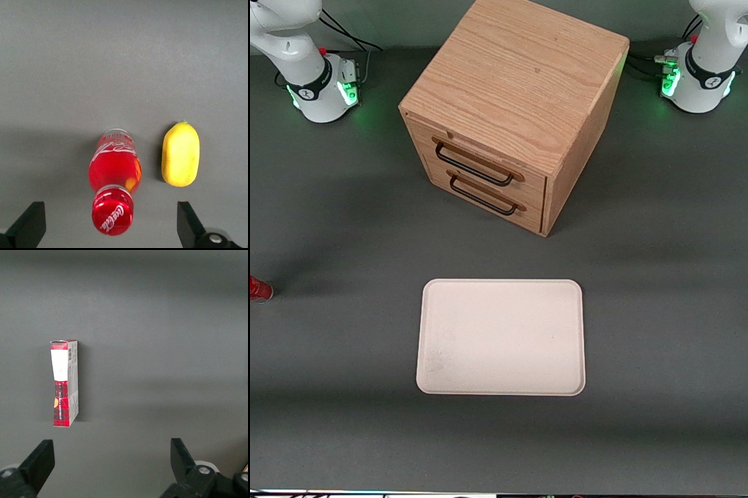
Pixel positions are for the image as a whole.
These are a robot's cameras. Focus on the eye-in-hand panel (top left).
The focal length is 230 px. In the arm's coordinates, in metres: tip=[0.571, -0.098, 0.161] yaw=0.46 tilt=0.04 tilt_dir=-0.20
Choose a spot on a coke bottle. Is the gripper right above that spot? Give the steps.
Coke bottle: pixel (113, 175)
Going straight down, the gripper lands at: (108, 205)
Offset right in the image ≈ 0.004 m
Offset up in the image ≈ 0.013 m
Image right, in the arm's axes = (cos(yaw), sin(yaw)) = (cos(0.46), sin(0.46)) = (0.896, 0.444)
Image up, in the arm's axes = (-sin(yaw), cos(yaw)) = (-0.444, 0.896)
Move = offset right × image right + offset up × image up = 0.004 × (0.896, 0.444) + 0.013 × (-0.444, 0.896) = (-0.002, 0.013) m
New position = tip + move = (0.571, -0.098) + (-0.002, 0.013) = (0.569, -0.085) m
Distance to move = √((-0.002)² + 0.013²) = 0.013 m
Lined up (within 0.02 m)? 0.013 < 0.02, so yes
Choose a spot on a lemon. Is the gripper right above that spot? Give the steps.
Lemon: pixel (180, 153)
Going straight down, the gripper lands at: (108, 205)
Offset right in the image ≈ 0.084 m
Offset up in the image ≈ 0.003 m
Image right, in the arm's axes = (cos(yaw), sin(yaw)) = (cos(0.46), sin(0.46)) = (0.896, 0.444)
Image up, in the arm's axes = (-sin(yaw), cos(yaw)) = (-0.444, 0.896)
Move = offset right × image right + offset up × image up = 0.084 × (0.896, 0.444) + 0.003 × (-0.444, 0.896) = (0.074, 0.040) m
New position = tip + move = (0.571, -0.098) + (0.074, 0.040) = (0.645, -0.058) m
Distance to move = √(0.074² + 0.040²) = 0.084 m
Lined up (within 0.02 m)? 0.084 ≥ 0.02, so no
